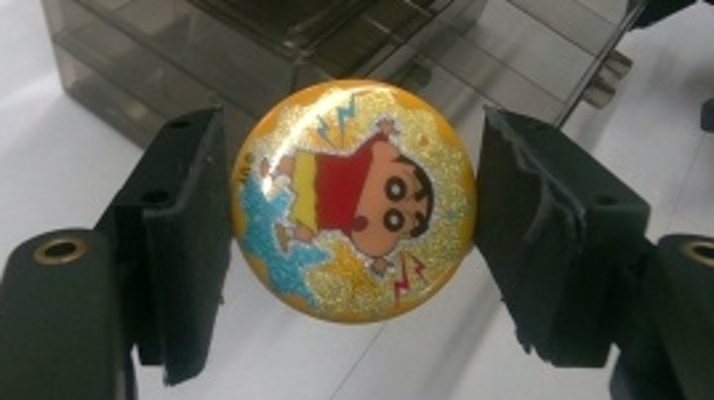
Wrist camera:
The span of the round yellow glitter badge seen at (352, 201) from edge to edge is 3.9 cm.
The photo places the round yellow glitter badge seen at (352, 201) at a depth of 9.0 cm.
